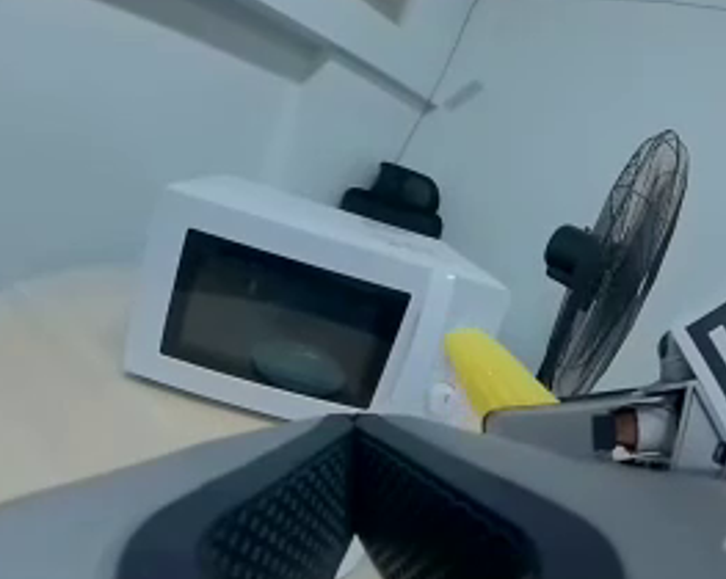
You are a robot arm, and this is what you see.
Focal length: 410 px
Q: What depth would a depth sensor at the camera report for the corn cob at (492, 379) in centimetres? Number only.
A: 27.7
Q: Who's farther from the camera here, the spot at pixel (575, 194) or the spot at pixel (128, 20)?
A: spot at pixel (575, 194)
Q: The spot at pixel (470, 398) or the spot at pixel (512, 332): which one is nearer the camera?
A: spot at pixel (470, 398)
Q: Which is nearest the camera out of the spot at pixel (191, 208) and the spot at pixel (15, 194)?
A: spot at pixel (191, 208)
